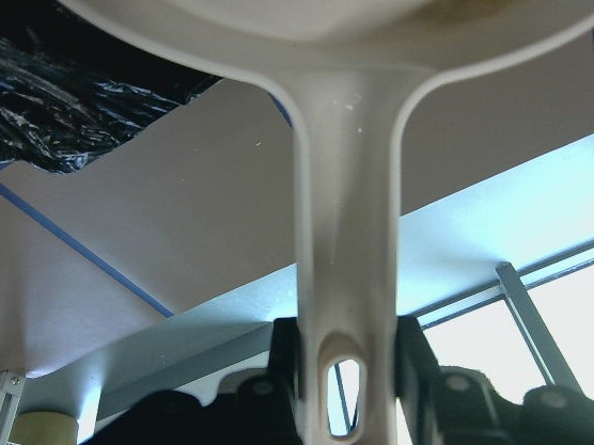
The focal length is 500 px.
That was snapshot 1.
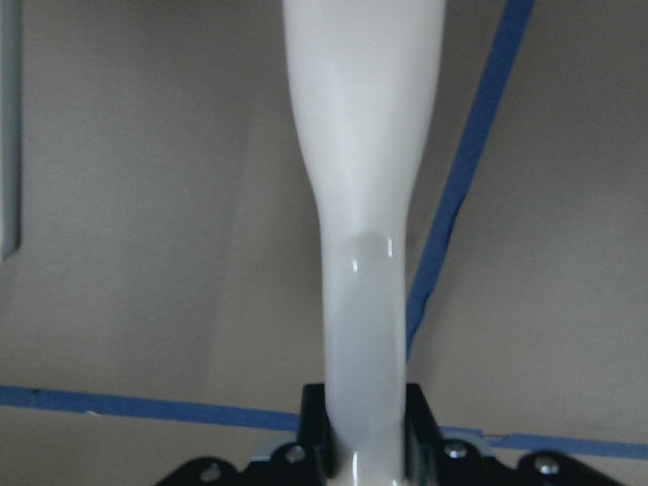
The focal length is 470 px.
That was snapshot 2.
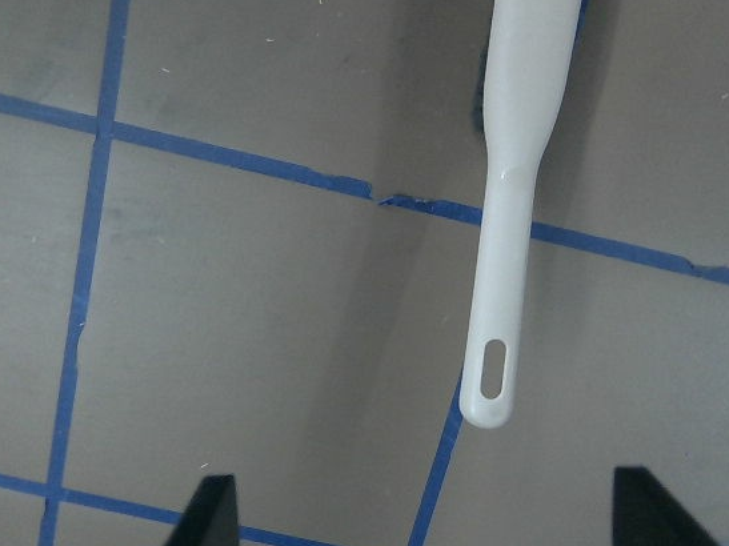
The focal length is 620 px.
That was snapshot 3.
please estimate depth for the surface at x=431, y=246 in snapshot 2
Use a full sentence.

Measured from the camera, the surface at x=431, y=246 in snapshot 2 is 188 mm away.

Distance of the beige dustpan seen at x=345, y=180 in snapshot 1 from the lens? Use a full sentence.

The beige dustpan seen at x=345, y=180 in snapshot 1 lies at roughly 145 mm from the camera.

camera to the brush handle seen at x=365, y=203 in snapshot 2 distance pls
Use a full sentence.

The depth at the brush handle seen at x=365, y=203 in snapshot 2 is 123 mm.

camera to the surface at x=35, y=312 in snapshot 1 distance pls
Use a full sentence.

The surface at x=35, y=312 in snapshot 1 sits 526 mm from the camera.

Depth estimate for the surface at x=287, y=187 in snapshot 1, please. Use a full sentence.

From where the picture was taken, the surface at x=287, y=187 in snapshot 1 is about 449 mm away.

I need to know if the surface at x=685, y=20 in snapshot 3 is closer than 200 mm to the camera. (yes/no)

no

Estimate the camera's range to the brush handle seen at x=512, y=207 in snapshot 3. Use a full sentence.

Relative to the camera, the brush handle seen at x=512, y=207 in snapshot 3 sits at a depth of 283 mm.

